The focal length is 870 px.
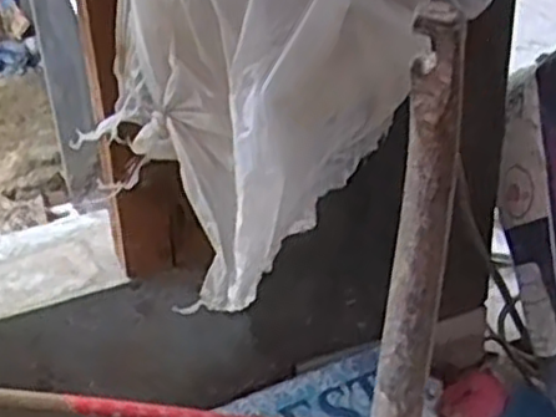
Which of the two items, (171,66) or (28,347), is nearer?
(171,66)

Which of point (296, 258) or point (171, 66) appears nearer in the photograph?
point (171, 66)

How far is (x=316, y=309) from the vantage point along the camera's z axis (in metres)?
1.035

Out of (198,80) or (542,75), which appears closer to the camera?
(198,80)

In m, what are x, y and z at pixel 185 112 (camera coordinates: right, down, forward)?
(-0.072, -0.075, 0.687)

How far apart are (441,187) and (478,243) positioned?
78.7 cm

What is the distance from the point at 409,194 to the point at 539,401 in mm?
962

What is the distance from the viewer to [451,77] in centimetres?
25.2

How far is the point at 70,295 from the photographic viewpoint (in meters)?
0.901

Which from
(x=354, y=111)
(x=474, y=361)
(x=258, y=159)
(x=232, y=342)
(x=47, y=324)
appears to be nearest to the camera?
(x=258, y=159)

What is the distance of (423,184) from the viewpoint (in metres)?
0.266

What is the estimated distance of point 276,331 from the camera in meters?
1.041

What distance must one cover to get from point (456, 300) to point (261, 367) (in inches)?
11.32

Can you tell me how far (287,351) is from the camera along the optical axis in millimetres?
1061

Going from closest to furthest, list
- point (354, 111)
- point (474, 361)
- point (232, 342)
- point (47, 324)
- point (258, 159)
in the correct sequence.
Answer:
point (258, 159), point (354, 111), point (47, 324), point (232, 342), point (474, 361)

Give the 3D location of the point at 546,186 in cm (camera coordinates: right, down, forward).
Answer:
(29.8, -2.5, 94.7)

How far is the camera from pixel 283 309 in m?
1.028

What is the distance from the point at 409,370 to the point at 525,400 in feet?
3.147

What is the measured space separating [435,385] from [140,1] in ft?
2.032

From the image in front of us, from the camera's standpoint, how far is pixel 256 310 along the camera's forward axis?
1022 mm

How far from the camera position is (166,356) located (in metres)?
1.006

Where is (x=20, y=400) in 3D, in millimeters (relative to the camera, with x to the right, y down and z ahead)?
(-240, 179, 842)

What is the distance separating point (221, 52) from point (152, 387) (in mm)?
488
